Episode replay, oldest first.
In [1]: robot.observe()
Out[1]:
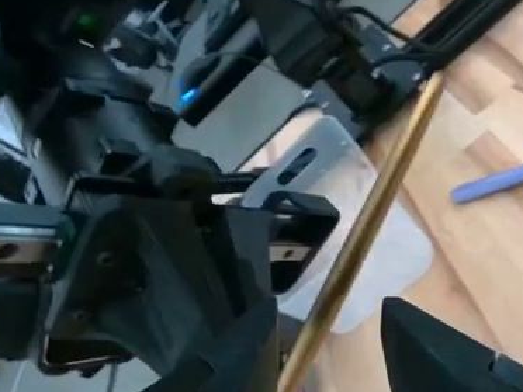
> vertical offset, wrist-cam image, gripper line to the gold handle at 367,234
Up 1.1 cm
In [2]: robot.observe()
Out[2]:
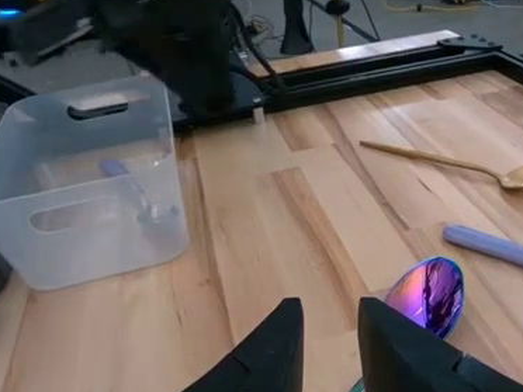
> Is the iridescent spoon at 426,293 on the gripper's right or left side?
Right
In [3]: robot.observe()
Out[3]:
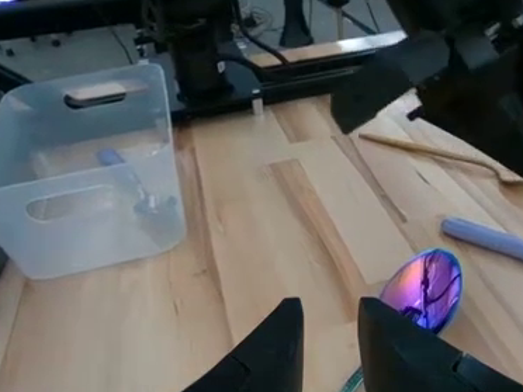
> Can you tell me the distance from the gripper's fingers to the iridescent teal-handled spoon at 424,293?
About 16.1 cm
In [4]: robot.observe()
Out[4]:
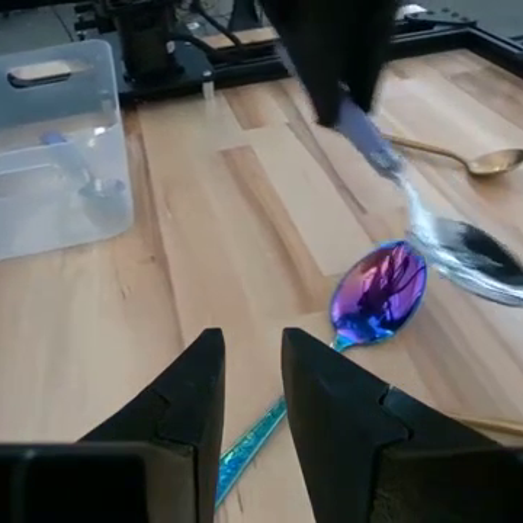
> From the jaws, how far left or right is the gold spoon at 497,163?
Right 20.8 cm
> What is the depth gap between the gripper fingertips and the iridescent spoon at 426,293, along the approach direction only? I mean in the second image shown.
About 13.5 cm
